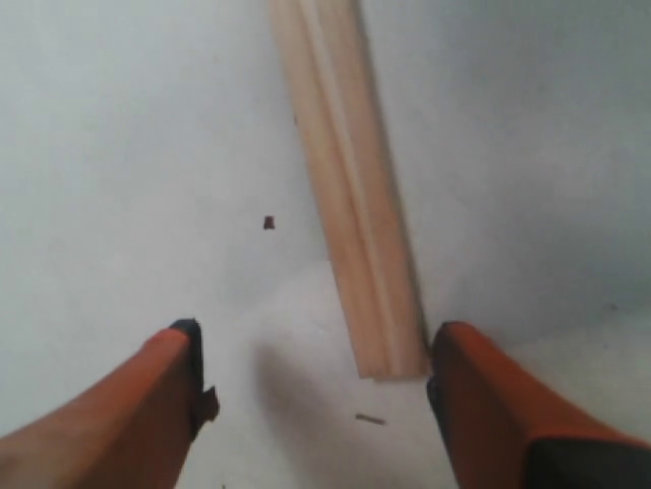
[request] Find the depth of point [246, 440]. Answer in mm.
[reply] 156 mm
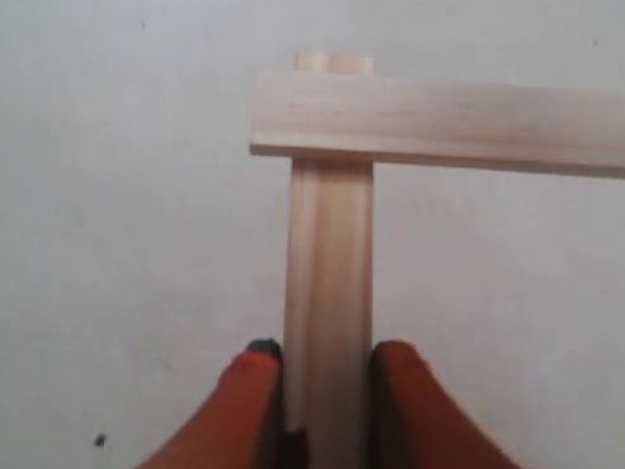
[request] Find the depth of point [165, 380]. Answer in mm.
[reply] 227 mm
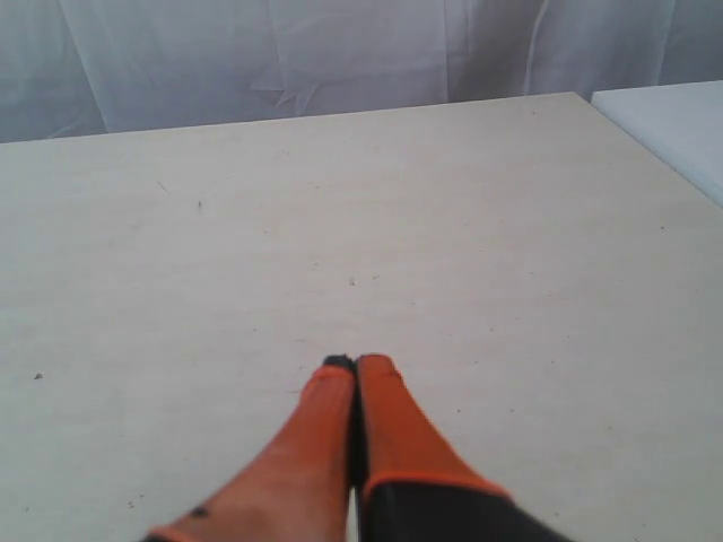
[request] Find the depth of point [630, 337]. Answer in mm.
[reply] 355 mm
